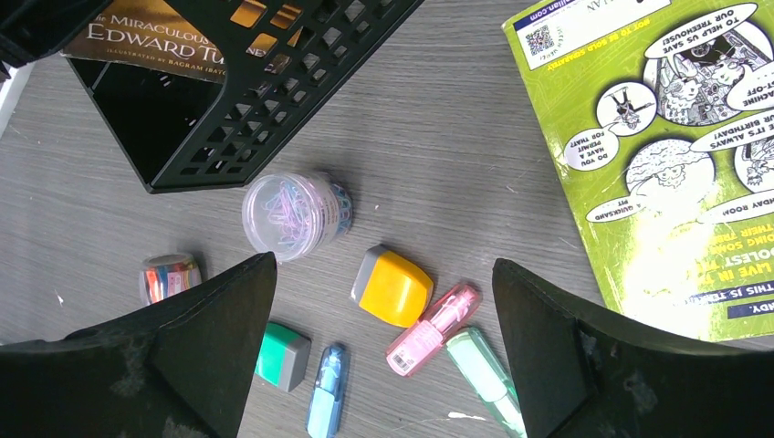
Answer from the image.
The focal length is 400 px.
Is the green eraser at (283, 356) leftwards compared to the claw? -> yes
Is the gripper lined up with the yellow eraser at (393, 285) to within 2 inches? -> no
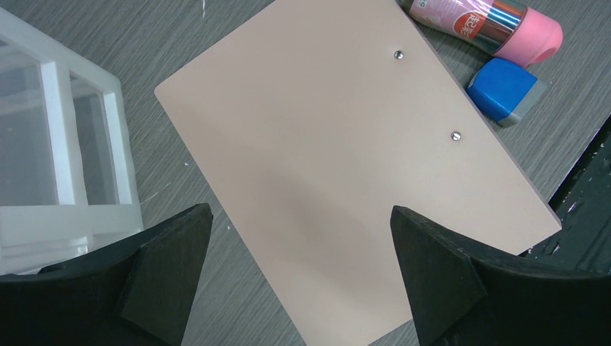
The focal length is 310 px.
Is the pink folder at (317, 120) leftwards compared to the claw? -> no
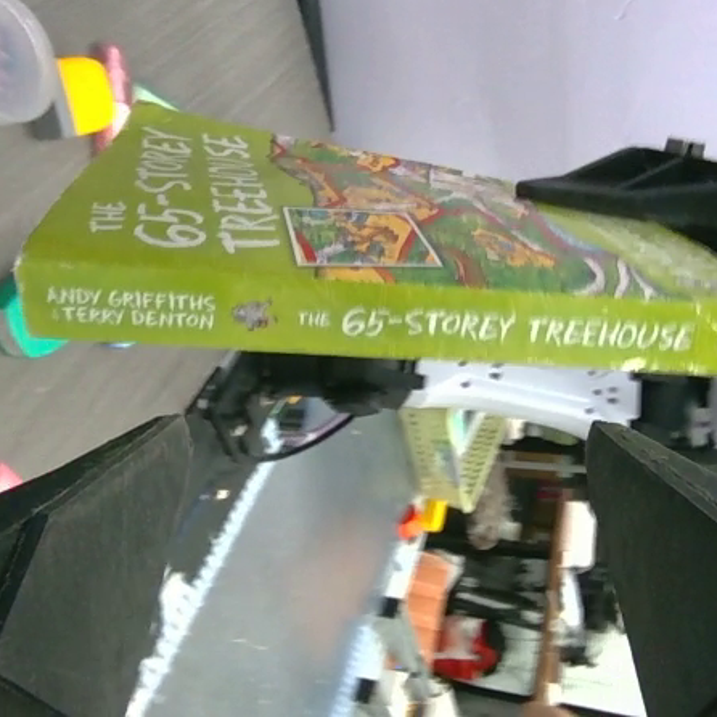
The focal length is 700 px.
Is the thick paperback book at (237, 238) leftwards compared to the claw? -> yes
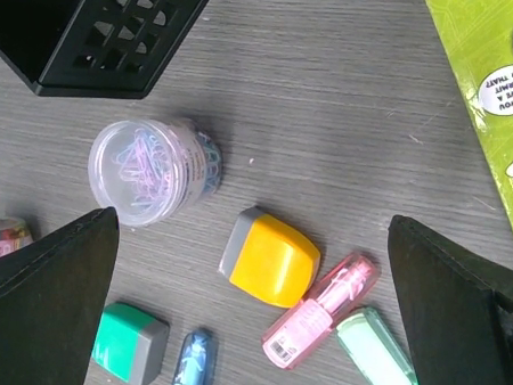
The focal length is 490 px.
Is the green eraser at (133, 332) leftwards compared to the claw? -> yes
